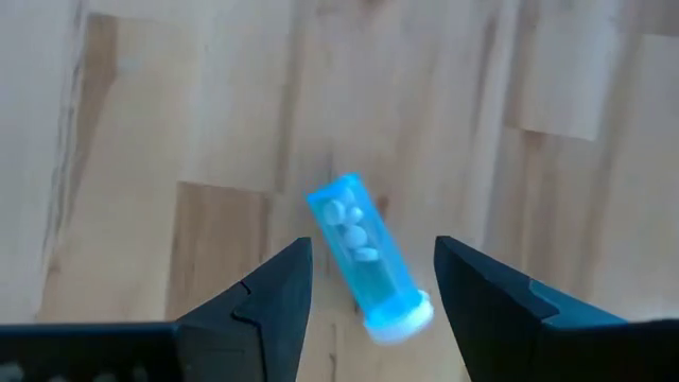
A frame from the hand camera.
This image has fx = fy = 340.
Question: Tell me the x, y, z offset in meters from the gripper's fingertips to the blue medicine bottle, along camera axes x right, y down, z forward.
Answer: (0.008, 0.024, 0.017)

